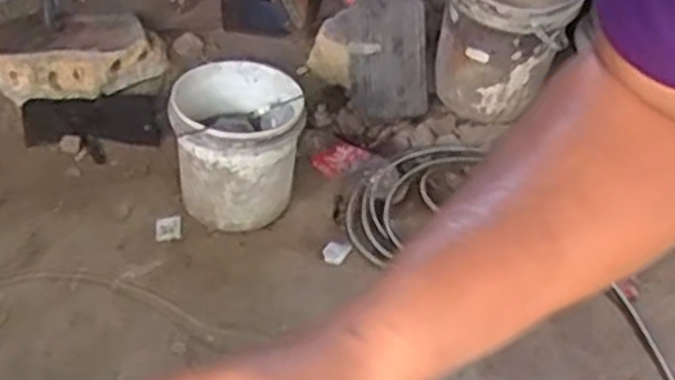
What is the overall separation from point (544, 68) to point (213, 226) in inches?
32.05

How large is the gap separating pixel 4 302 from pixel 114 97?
617 millimetres

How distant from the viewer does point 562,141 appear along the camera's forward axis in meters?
0.41

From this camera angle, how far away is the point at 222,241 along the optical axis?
1660mm

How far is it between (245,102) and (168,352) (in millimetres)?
529

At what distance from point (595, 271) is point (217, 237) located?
1326 mm

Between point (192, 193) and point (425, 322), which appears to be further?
point (192, 193)

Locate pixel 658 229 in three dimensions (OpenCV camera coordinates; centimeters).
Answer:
(15.5, 1.9, 40.4)

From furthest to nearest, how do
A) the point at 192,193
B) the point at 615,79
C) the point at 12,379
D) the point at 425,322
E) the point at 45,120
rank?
the point at 45,120
the point at 192,193
the point at 12,379
the point at 615,79
the point at 425,322

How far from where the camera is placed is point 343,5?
2.10m

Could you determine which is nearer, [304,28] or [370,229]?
[370,229]

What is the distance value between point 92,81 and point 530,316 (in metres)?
1.69

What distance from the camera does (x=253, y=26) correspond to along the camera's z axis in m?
1.96

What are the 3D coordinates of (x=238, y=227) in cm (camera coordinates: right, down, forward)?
(-19.5, 7.4, 166.1)

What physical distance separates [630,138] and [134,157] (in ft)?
5.05

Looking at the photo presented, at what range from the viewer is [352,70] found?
6.274ft

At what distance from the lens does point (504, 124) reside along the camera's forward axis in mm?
1971

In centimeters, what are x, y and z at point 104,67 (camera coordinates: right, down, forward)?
(-52.7, -27.7, 191.6)

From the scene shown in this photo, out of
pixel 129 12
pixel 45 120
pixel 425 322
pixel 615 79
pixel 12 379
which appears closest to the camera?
pixel 425 322

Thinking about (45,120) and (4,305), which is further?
(45,120)

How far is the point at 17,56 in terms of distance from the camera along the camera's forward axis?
1.86 m

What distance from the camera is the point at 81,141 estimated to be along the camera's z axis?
1817 millimetres

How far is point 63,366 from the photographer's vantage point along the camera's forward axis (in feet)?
4.71
